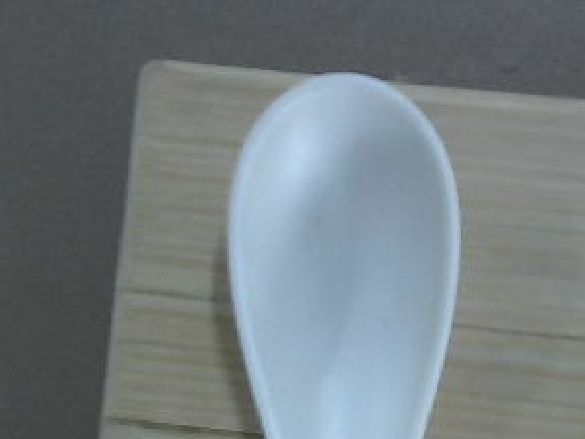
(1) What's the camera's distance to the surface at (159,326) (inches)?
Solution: 6.4 inches.
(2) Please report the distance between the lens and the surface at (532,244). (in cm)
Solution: 16.2 centimeters.
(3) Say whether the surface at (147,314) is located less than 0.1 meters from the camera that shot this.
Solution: No.
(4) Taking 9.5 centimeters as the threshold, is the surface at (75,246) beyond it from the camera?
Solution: Yes.
